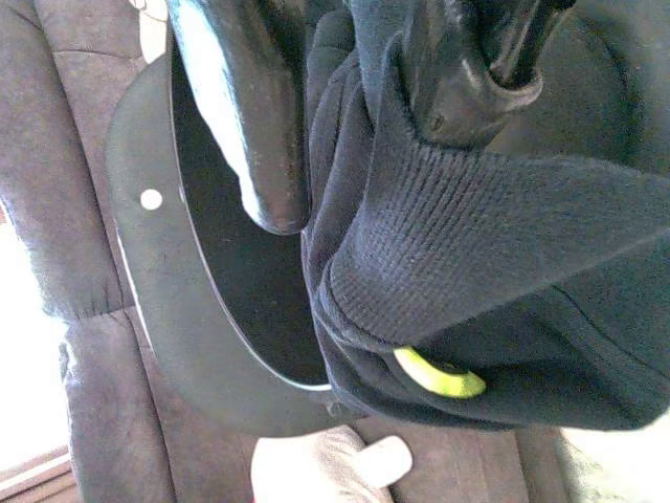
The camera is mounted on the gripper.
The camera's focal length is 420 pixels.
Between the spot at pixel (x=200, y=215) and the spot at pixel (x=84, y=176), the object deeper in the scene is the spot at pixel (x=84, y=176).
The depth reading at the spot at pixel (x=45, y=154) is 34.5 in.
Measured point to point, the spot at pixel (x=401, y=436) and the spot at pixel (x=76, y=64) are 38.4 in apart.
